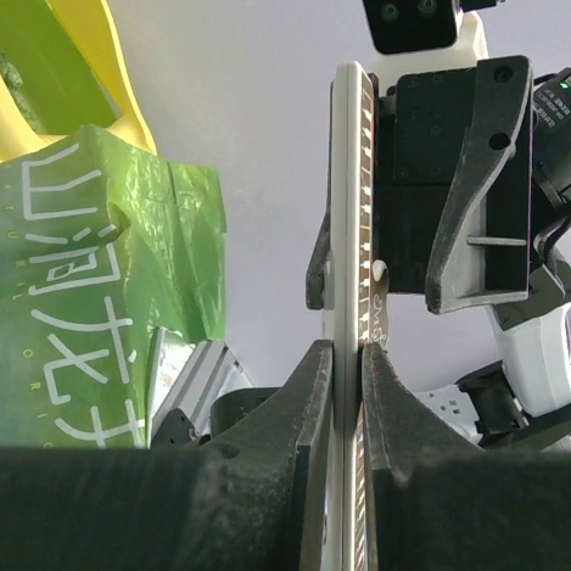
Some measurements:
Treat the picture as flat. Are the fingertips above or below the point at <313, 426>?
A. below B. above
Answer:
B. above
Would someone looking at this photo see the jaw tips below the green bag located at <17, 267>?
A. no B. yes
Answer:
B. yes
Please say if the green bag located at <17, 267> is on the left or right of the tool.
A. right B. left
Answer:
B. left
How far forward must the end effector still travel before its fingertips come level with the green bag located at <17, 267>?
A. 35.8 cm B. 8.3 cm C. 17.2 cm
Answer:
B. 8.3 cm
